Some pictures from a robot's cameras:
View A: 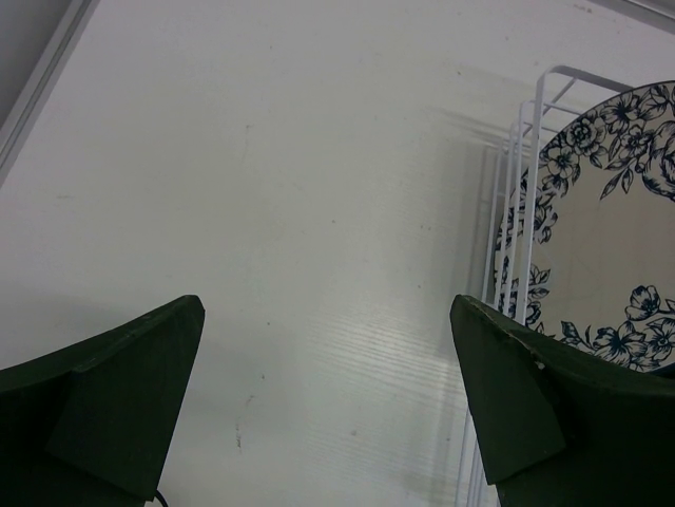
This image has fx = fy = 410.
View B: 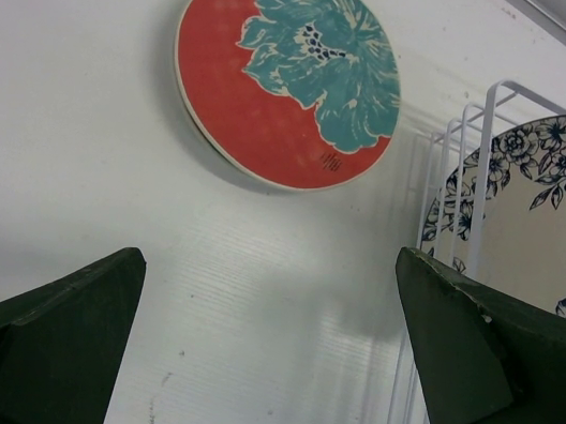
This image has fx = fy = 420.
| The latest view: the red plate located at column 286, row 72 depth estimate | 37.3 centimeters |
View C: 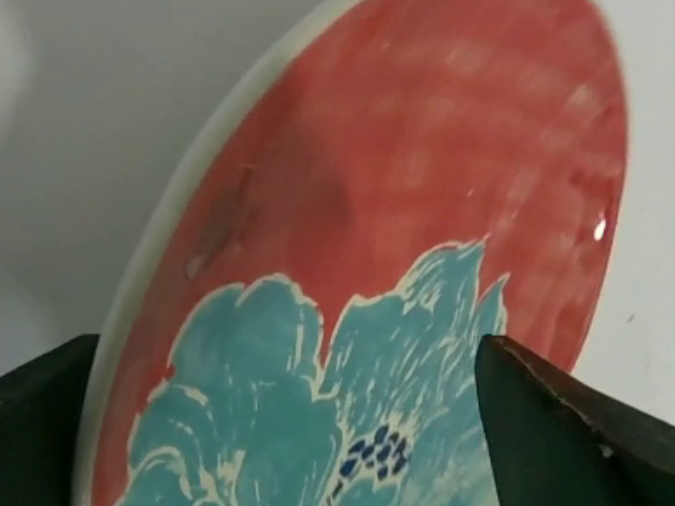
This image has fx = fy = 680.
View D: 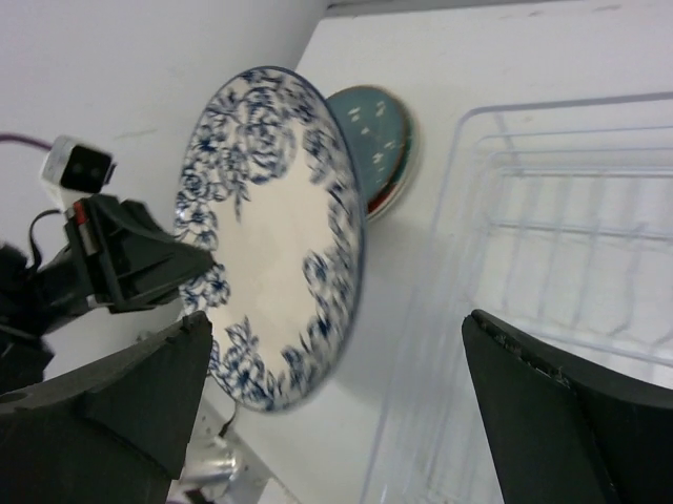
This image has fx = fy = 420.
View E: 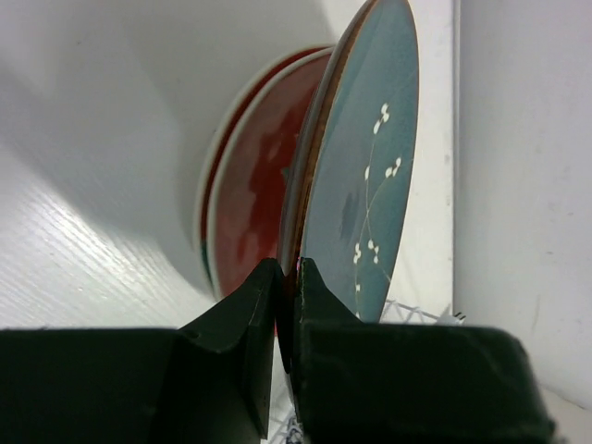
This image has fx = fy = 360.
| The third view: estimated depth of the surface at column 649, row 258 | 32.9 centimeters |
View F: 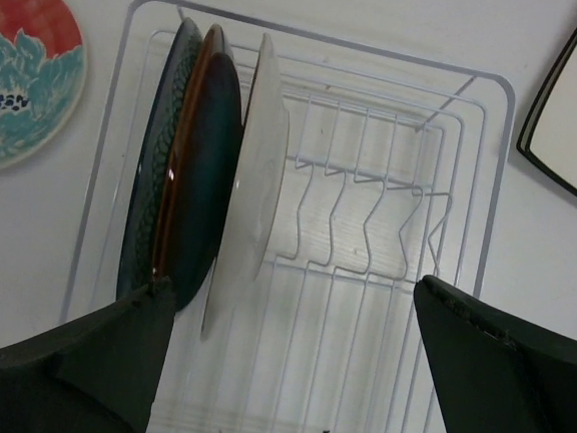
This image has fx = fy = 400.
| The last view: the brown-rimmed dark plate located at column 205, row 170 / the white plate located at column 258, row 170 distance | 2.7 centimeters |
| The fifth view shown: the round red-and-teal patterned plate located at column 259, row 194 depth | 20.6 centimeters |
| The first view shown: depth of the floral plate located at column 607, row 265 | 29.0 centimeters |
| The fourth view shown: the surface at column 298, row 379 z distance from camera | 23.5 centimeters |
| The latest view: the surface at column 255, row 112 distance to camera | 19.6 centimeters |
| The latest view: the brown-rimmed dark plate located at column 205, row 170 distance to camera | 19.7 centimeters |
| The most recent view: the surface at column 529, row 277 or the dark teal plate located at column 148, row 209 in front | the dark teal plate located at column 148, row 209 |
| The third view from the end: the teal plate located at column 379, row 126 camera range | 57.0 centimeters |
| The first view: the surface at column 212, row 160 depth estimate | 38.1 centimeters |
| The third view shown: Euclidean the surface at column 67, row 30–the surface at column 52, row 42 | 0.4 centimeters |
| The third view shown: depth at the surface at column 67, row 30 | 13.7 centimeters |
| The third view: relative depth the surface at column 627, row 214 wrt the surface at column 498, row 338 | 16.0 centimeters |
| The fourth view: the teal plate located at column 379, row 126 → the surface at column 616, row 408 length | 54.3 centimeters |
